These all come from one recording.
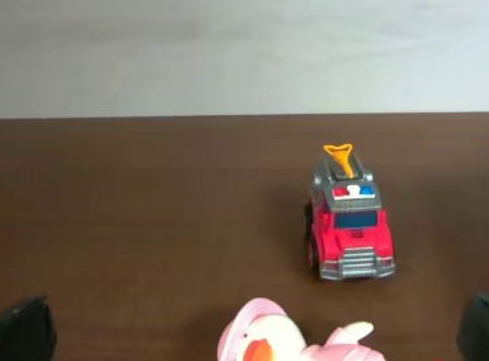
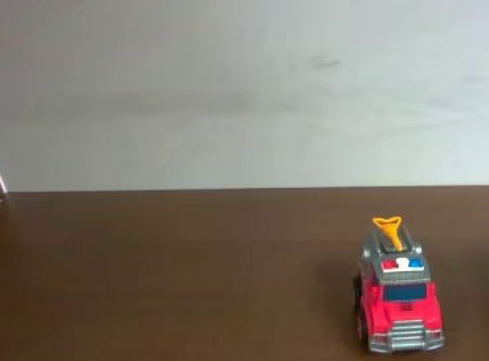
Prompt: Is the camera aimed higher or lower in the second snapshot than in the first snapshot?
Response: higher

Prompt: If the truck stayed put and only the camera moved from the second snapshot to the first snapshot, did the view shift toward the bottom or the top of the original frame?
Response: the bottom

